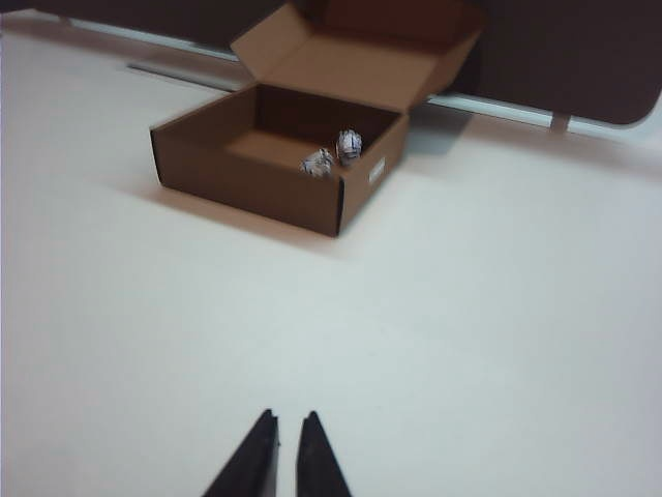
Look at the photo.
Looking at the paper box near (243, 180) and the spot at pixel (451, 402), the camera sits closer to the spot at pixel (451, 402).
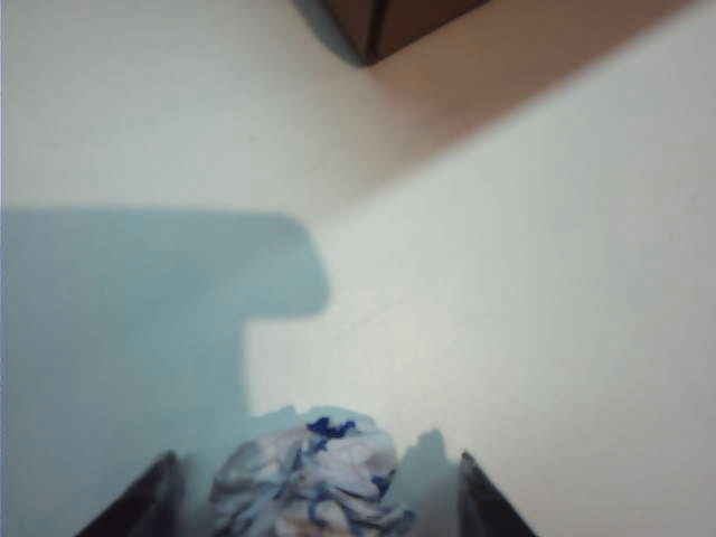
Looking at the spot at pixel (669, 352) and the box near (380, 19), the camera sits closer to the box near (380, 19).
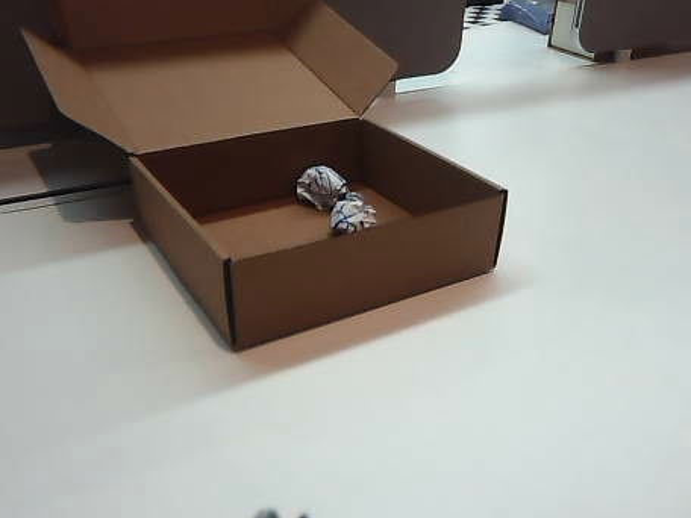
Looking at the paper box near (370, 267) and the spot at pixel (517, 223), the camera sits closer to the paper box near (370, 267).
